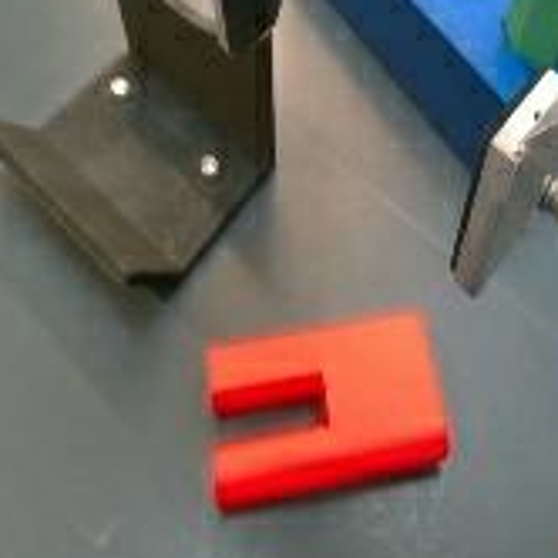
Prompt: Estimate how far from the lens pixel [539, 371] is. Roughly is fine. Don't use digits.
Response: ten inches

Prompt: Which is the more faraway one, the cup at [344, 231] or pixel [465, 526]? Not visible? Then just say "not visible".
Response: not visible

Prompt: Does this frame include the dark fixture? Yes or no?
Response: yes

